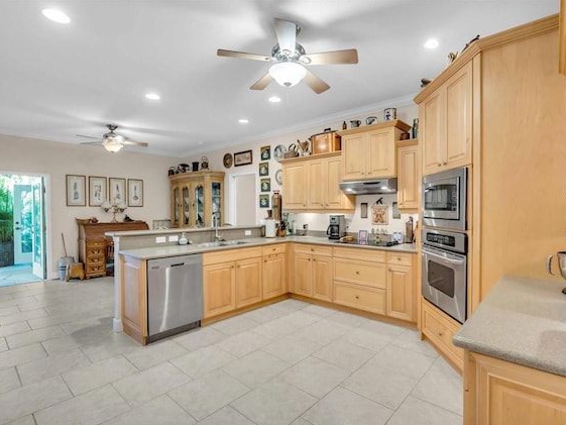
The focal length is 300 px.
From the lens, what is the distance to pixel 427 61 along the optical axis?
9.49 feet

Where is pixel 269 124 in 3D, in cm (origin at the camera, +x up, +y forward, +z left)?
(154, 524, 22)

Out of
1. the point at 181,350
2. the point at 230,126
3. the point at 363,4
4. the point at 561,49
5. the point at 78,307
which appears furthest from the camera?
the point at 230,126

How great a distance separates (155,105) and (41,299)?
3415 mm

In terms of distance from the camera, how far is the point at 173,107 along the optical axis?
4.38 m

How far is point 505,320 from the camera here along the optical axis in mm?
1241

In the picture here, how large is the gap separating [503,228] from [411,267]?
1371 mm

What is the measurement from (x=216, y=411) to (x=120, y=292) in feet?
6.62

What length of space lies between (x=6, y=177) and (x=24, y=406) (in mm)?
7411

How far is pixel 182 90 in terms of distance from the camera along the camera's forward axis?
3747 millimetres

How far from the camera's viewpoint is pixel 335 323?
3.51 metres

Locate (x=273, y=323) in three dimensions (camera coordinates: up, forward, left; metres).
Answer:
(-1.32, 3.56, 0.10)

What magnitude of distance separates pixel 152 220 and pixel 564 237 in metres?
7.56

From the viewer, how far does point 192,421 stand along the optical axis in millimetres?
1944

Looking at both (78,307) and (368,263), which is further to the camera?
(78,307)

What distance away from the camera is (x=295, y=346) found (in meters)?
2.94

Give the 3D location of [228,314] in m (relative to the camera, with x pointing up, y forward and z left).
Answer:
(-1.28, 3.80, 0.68)

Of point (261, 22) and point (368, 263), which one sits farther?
point (368, 263)

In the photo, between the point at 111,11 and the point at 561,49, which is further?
the point at 111,11

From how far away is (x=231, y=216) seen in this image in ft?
22.1

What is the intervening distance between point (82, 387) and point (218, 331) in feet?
4.30

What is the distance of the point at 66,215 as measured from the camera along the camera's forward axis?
6.26 m

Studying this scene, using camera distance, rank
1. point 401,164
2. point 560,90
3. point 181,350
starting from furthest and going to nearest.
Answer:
point 401,164, point 181,350, point 560,90
